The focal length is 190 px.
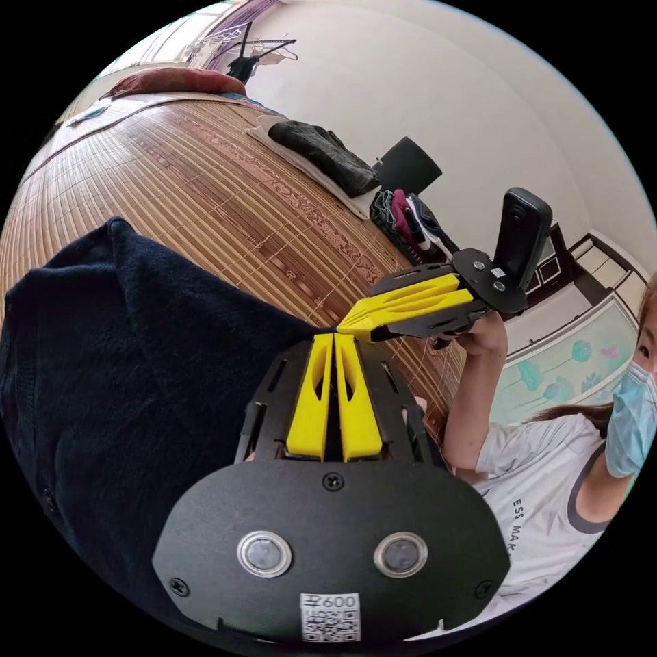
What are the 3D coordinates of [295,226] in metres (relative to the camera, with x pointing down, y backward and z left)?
(-0.166, -0.270, 0.054)

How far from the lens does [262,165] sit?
27.4 centimetres

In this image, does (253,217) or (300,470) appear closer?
(300,470)

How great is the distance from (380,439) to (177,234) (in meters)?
0.28

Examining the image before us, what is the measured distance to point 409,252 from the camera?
0.56 m

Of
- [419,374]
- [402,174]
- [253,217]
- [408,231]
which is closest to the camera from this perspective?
[253,217]

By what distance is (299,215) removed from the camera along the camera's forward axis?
11.07 inches

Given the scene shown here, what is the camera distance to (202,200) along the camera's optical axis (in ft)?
0.67

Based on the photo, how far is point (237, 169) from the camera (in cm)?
23.8

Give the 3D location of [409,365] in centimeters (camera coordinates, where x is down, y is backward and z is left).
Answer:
(6.1, -34.6, -15.2)

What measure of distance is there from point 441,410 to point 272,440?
47.6cm

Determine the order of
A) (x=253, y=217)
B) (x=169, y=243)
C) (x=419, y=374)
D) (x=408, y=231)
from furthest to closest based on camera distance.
(x=408, y=231) > (x=419, y=374) > (x=253, y=217) > (x=169, y=243)

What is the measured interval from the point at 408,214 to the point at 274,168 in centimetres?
46.3

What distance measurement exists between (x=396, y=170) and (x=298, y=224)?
7.622 ft

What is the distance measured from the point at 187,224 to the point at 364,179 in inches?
16.15

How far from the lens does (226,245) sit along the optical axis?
0.687 ft

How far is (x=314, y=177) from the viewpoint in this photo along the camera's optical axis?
38.5 cm

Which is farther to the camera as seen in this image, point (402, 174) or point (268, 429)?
point (402, 174)

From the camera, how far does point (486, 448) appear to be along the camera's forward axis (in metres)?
0.34

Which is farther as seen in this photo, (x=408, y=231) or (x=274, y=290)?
(x=408, y=231)

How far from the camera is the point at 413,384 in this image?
0.35 metres

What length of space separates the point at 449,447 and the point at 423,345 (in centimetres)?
27.5

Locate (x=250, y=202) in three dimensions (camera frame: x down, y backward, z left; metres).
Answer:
(-0.198, -0.238, 0.120)
